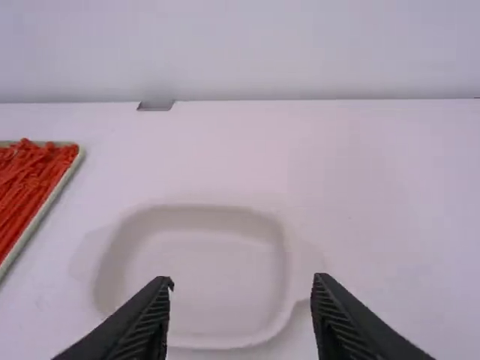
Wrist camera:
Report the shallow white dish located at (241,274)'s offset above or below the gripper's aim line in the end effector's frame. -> down 14.4 centimeters
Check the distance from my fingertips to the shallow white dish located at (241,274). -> around 21.8 centimeters
